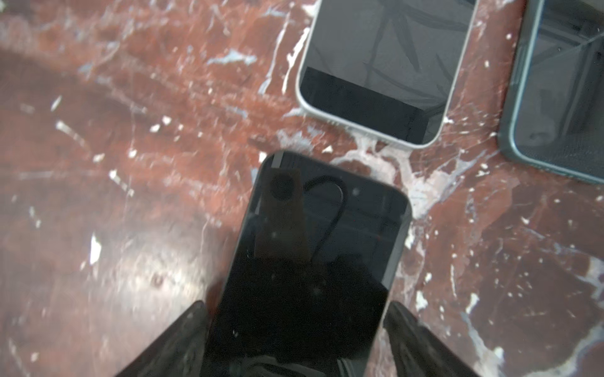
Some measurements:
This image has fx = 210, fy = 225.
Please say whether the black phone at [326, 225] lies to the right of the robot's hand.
Yes.
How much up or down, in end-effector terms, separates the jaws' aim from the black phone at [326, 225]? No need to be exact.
3 centimetres up.
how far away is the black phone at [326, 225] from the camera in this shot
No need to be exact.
9 centimetres.
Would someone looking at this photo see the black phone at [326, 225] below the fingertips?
No.
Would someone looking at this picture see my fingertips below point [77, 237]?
Yes.
